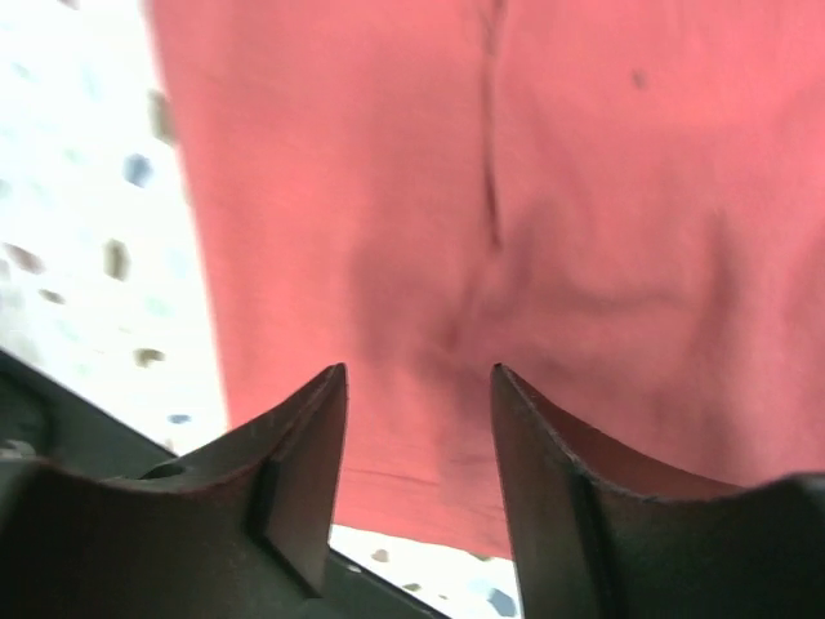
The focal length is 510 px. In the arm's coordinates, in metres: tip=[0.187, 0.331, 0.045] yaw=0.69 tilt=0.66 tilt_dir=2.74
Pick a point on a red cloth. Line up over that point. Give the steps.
Red cloth: pixel (542, 181)
Going straight down, the gripper lands at: (455, 337)
Error right in the picture ≈ 0.028 m
Error up in the picture ≈ 0.055 m
Picture right, in the arm's axes = (cos(yaw), sin(yaw)) = (cos(0.69), sin(0.69)) = (0.771, 0.637)
Picture up, in the arm's axes = (-sin(yaw), cos(yaw)) = (-0.637, 0.771)
Move = error right × picture right + error up × picture up = 0.028 × (0.771, 0.637) + 0.055 × (-0.637, 0.771) = (-0.013, 0.060) m
New position = tip + move = (0.187, 0.331) + (-0.013, 0.060) = (0.174, 0.391) m
Distance to move = √((-0.013)² + 0.060²) = 0.061 m
Already lined up (within 0.02 m)? 0.061 ≥ 0.02, so no
